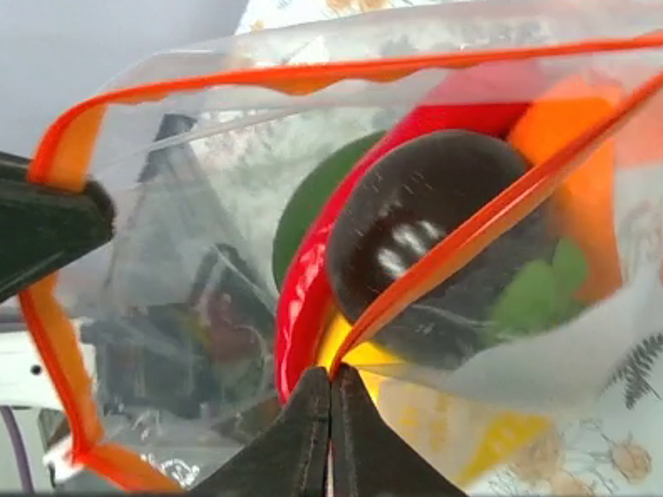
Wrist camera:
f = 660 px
**distance from camera to the spot at pixel (307, 496), in cm?**
7.5

**Tell me the depth offset from the spot at pixel (297, 479) to the spot at pixel (5, 353). (in cm)**
34.5

**Taking depth into account, what's the distance between the spot at pixel (347, 417) and the spot at pixel (128, 19), in cm?**
60.8

**Say the depth of the spot at pixel (128, 19). (in cm)**
63.0

**What is the distance between the camera and the spot at pixel (347, 417), in cm?**
10.7

**The spot at pixel (297, 422) is how far from the camera, in cm?**
10.5

